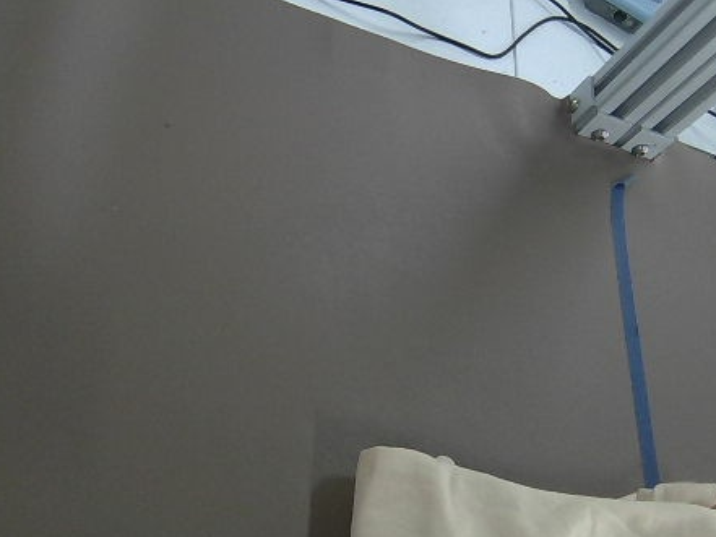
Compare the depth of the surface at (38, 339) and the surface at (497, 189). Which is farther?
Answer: The surface at (497, 189) is the more distant one.
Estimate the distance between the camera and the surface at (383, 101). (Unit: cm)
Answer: It's 44.7 cm away.
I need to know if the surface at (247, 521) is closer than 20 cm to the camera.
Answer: No
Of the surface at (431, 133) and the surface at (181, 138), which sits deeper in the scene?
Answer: The more distant is the surface at (431, 133).
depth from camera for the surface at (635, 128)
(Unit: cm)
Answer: The depth is 49.0 cm.
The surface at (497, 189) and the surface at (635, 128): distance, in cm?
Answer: Best guess: 10.9 cm.
